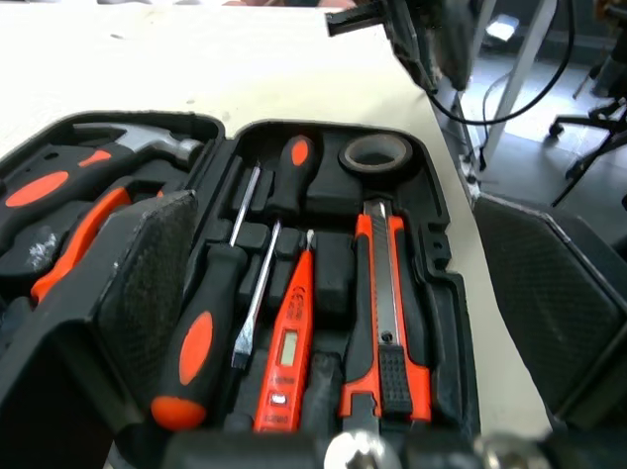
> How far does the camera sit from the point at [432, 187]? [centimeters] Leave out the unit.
25.3
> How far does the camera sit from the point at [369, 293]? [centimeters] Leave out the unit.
19.6
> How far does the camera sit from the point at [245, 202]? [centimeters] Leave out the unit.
24.8
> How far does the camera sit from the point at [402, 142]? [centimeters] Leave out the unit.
28.6
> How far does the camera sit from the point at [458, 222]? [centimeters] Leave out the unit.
26.0
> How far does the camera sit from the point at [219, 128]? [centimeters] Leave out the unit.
30.4
